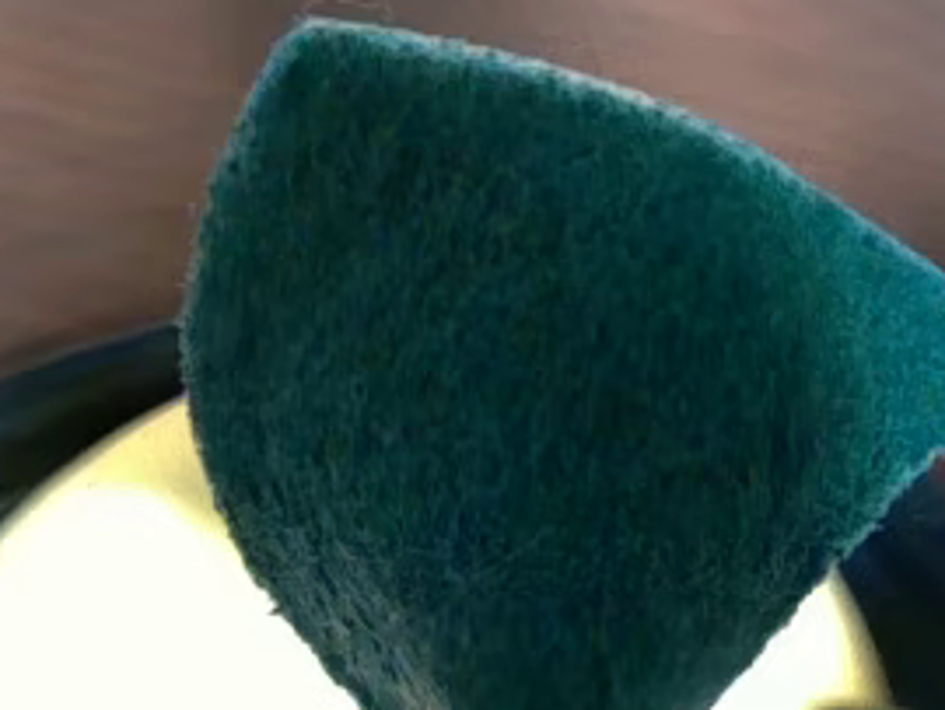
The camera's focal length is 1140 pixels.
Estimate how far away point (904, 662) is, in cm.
25.9
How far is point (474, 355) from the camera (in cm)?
8.4
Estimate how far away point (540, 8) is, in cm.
25.4
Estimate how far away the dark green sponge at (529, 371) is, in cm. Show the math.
Actual size ≈ 5.1 cm
Endpoints: (292, 624), (742, 145)
Size in the image = √((742 − 292)² + (624 − 145)²) = 657 px
Distance from the camera = focal length × actual size / size in the image = 1140 × 5.1 / 657 = 8.8 cm
